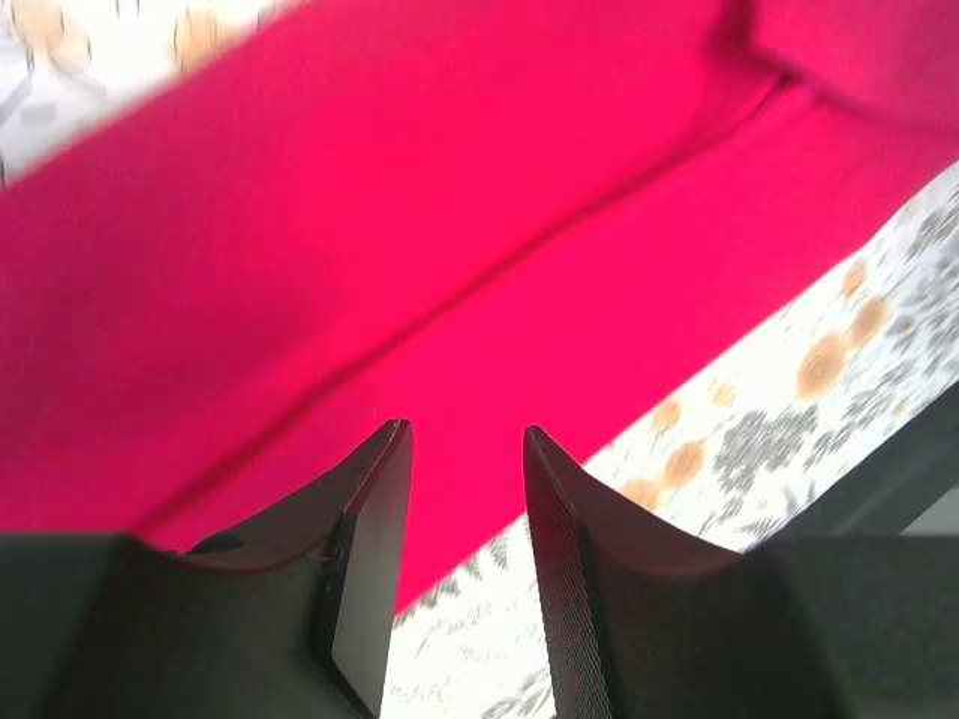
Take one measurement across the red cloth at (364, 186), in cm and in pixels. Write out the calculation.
Real size ≈ 20.7 cm
Edge pixels: (250, 42), (576, 455)
Apparent size = √((576 − 250)² + (455 − 42)²) = 526 px
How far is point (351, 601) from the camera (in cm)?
8.4
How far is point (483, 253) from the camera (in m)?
0.217
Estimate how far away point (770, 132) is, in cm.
24.7
